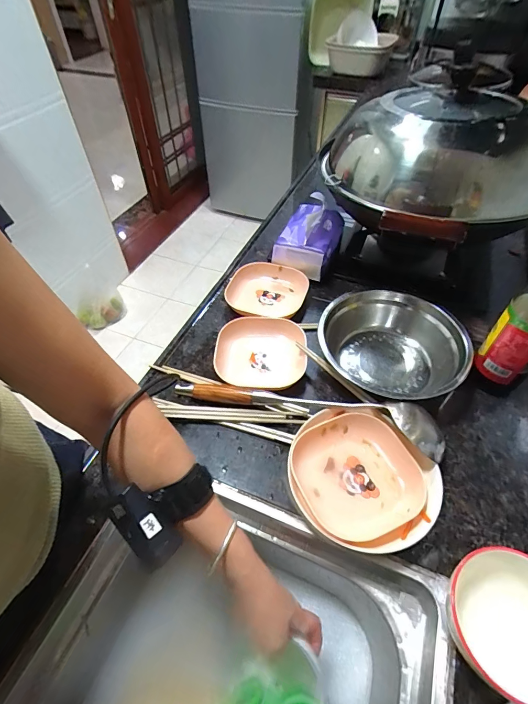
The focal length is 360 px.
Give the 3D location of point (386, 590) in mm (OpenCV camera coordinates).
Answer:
(137, 267, 406)

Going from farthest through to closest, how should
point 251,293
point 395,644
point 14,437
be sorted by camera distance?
point 251,293, point 395,644, point 14,437

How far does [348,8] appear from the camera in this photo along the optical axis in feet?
4.440

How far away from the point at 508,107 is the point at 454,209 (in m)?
0.163

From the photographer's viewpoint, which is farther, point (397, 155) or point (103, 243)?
point (103, 243)

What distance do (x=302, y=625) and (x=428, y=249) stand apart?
609 millimetres

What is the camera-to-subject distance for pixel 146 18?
1743 millimetres

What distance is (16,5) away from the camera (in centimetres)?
119.3

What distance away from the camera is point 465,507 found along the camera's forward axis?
0.438m

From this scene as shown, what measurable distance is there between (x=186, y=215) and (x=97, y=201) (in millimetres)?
654

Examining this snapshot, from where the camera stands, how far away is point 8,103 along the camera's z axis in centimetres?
133.6

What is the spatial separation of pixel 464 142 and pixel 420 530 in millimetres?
512

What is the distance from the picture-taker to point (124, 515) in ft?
1.017

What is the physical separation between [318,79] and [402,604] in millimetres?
1671

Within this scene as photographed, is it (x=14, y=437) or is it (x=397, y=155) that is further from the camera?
(x=397, y=155)

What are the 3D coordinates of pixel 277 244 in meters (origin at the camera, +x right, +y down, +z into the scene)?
(0.026, -0.198, 0.670)

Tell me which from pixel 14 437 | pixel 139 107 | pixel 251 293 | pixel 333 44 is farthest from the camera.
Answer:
pixel 139 107

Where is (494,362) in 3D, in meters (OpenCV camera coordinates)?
(0.318, 0.015, 0.501)

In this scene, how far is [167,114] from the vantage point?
203.5 centimetres

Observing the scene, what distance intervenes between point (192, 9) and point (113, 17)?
34.4cm

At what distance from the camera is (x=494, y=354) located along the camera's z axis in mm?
496

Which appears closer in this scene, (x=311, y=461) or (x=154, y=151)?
(x=311, y=461)

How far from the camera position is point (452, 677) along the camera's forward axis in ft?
1.125
